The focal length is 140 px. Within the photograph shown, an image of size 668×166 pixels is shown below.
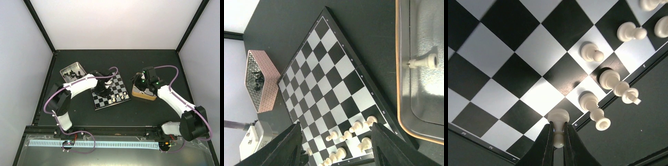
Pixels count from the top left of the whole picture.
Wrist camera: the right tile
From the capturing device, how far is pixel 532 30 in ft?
0.352

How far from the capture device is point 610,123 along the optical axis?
10.8 cm

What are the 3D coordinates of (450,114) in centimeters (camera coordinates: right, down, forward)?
(-10.2, 2.9, 12.6)

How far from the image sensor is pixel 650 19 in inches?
4.65

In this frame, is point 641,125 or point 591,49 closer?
point 591,49

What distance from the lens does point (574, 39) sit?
115mm

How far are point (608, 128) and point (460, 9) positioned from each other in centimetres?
20.1

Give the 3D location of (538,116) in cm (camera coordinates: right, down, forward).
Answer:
(-2.1, 3.4, 14.0)

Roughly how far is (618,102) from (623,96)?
0.076 meters

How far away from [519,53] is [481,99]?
5.6cm

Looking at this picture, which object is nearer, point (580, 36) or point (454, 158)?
point (580, 36)

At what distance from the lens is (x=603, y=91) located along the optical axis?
140 millimetres

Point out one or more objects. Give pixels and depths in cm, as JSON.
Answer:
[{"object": "white pawn", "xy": [558, 117], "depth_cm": 9.4}, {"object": "board", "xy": [516, 51], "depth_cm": 11.2}]

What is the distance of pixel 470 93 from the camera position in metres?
0.120

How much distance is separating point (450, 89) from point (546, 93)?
8.3 cm

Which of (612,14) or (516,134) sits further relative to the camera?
(516,134)

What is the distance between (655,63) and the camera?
0.137 metres

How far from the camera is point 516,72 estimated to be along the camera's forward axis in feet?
0.389
